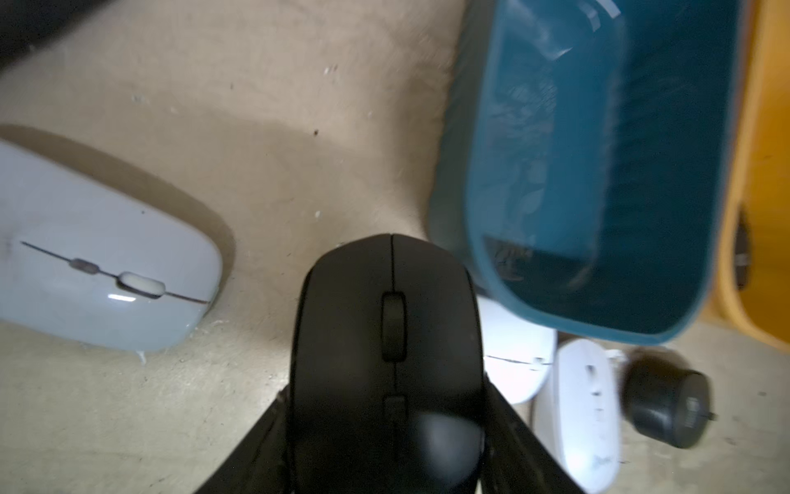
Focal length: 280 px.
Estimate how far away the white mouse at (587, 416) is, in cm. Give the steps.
Physical size ≈ 5.8 cm
Endpoints: (533, 416), (619, 416)
Size in the image = 619 − 533 = 86 px
Depth = focal length × physical size ÷ size in the image = 280 × 5.8 ÷ 86 = 18.9 cm
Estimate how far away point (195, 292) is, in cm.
12.3
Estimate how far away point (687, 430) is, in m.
0.205
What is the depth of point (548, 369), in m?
0.182
